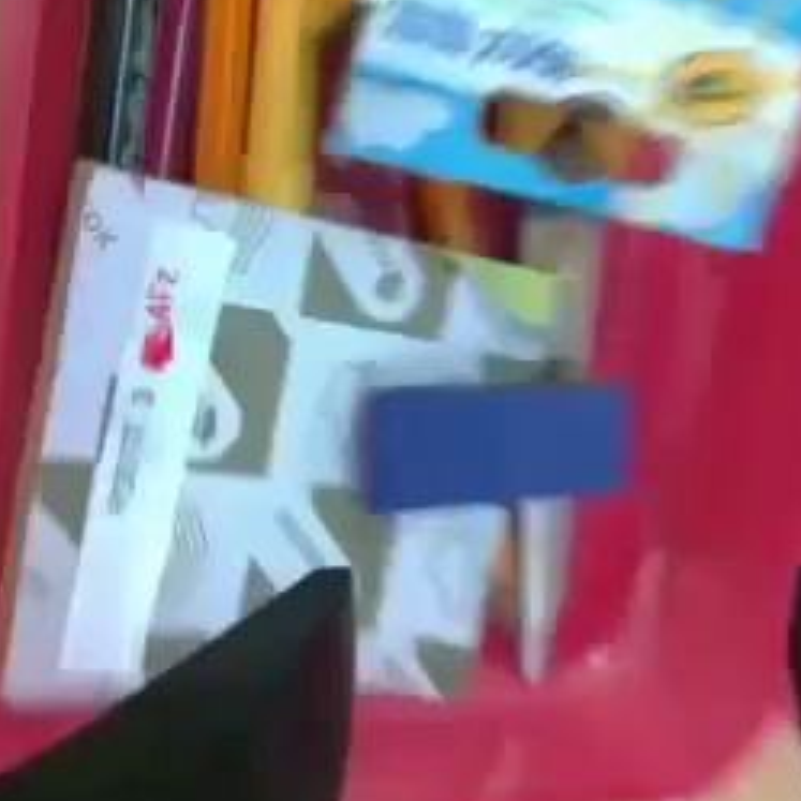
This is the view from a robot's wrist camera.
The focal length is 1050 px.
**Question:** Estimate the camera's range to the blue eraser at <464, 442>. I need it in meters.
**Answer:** about 0.159 meters

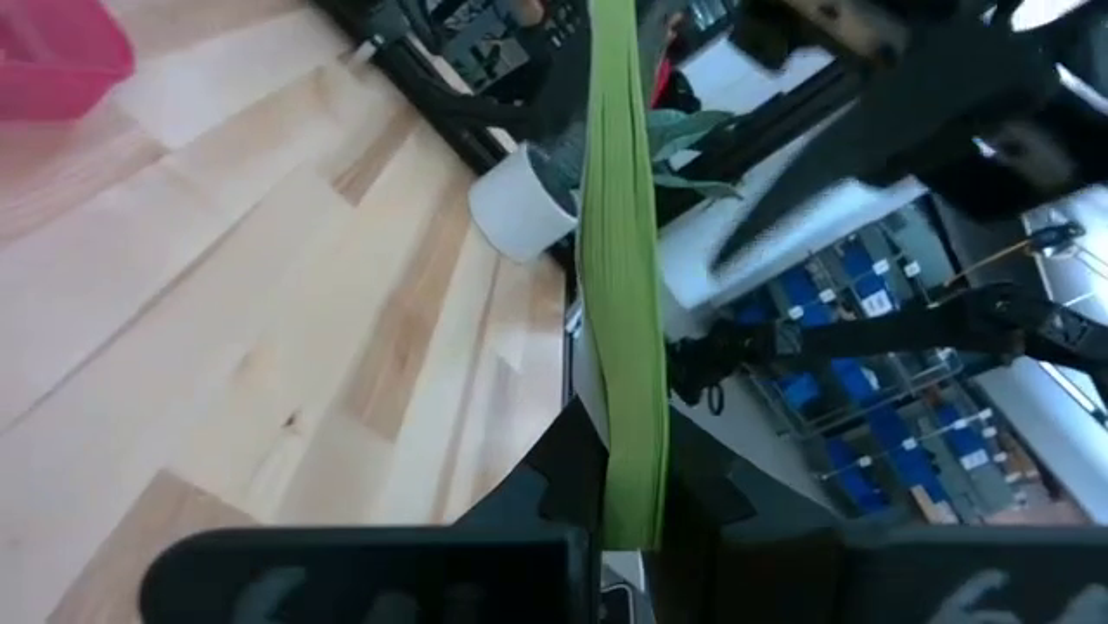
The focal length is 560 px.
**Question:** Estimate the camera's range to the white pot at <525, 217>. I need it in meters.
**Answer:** about 0.534 meters

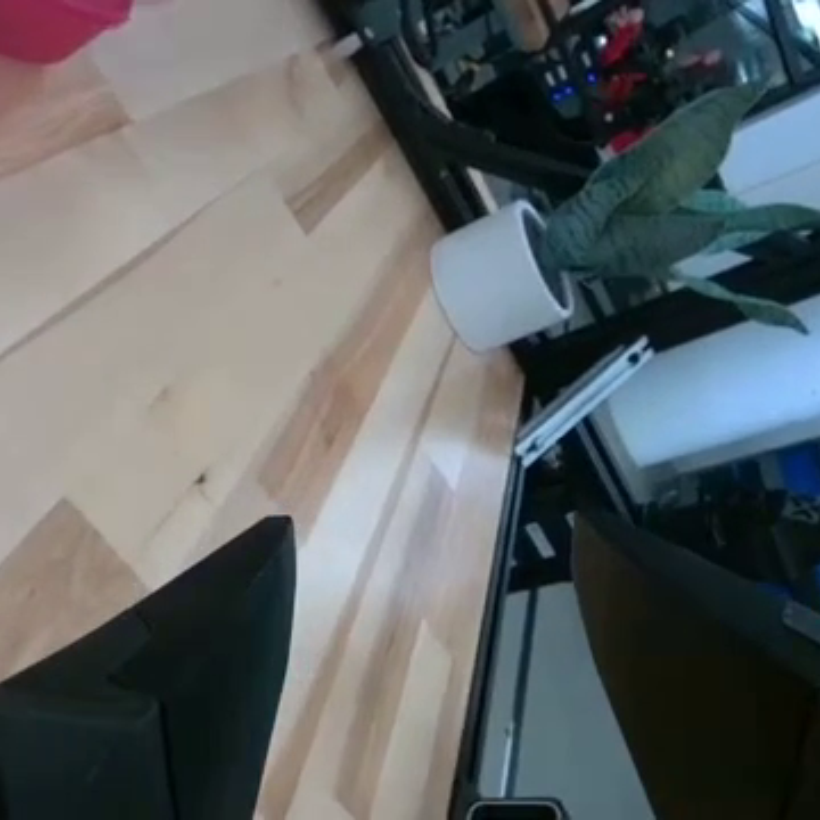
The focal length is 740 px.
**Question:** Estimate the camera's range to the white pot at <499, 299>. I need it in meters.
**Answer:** about 0.533 meters

